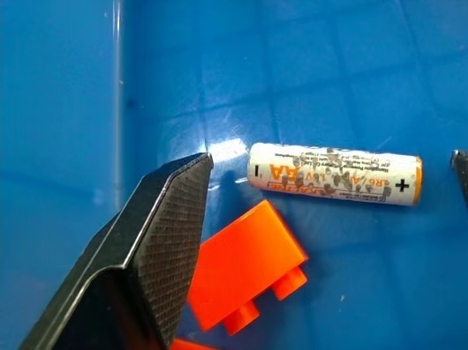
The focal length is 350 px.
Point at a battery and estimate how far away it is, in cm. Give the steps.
Position in the image: (330, 173)
Endpoints: (248, 164), (421, 182)
Size in the image = √((421 − 248)² + (182 − 164)²) = 174 px
Physical size ≈ 5.0 cm
Distance from the camera = focal length × physical size ÷ size in the image = 350 × 5.0 ÷ 174 = 10.1 cm
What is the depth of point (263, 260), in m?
0.10
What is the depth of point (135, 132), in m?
0.12
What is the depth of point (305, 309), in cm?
10.2
